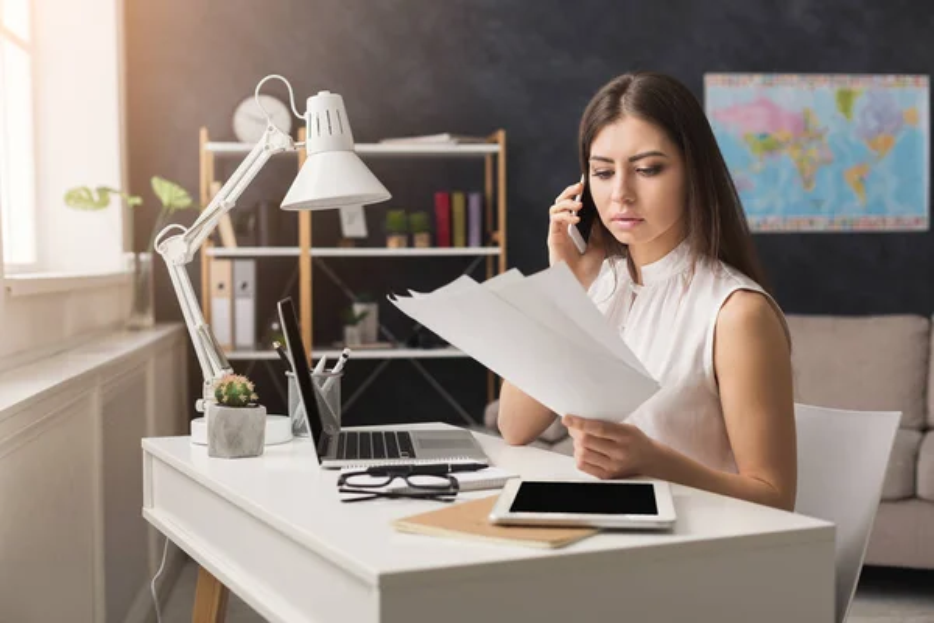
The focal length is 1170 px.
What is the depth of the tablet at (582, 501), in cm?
134.9
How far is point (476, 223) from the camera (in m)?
4.449
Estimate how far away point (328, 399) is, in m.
2.062
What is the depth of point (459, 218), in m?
4.441
